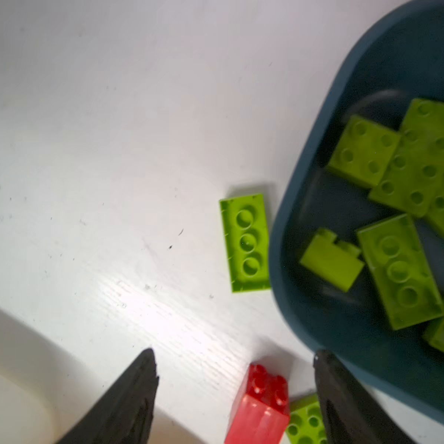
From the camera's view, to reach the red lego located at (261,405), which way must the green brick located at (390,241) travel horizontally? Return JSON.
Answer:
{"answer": "left"}
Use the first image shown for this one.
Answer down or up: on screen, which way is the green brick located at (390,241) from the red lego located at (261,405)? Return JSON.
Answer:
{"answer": "up"}
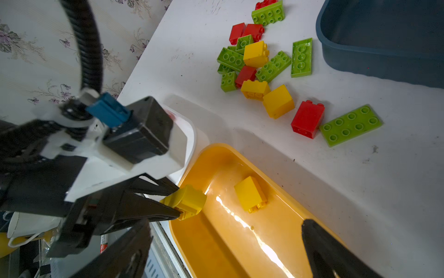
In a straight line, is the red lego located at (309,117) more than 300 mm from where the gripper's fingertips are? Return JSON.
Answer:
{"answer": false}
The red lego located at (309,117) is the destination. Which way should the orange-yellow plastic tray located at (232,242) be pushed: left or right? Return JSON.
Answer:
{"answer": "right"}
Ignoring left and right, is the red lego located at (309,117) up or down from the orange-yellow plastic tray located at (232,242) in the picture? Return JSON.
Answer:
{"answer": "up"}
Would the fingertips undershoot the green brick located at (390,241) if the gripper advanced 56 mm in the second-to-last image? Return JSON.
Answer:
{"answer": true}
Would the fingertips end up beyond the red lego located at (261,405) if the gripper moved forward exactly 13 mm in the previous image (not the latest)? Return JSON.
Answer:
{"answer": false}
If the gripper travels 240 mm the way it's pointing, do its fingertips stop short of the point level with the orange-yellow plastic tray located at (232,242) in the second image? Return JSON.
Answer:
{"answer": false}
